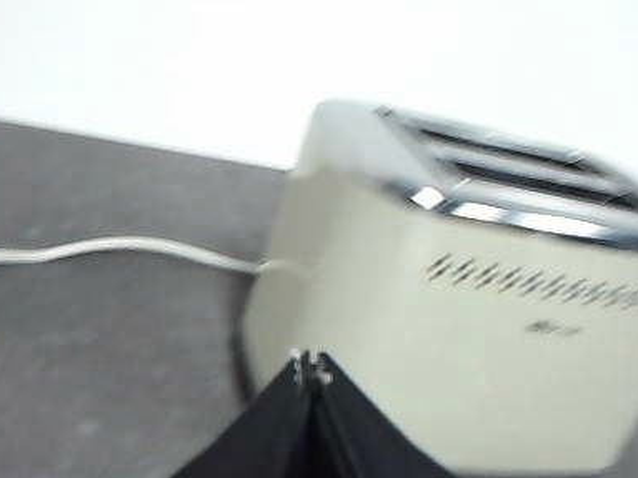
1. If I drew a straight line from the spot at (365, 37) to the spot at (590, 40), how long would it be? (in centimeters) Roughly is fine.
Somewhere around 27 centimeters.
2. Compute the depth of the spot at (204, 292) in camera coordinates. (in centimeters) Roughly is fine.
It's roughly 56 centimeters from the lens.
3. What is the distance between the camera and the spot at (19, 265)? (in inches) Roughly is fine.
Around 20 inches.
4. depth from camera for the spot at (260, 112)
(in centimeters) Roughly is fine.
Approximately 83 centimeters.
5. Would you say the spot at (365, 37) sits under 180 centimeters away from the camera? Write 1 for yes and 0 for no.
1
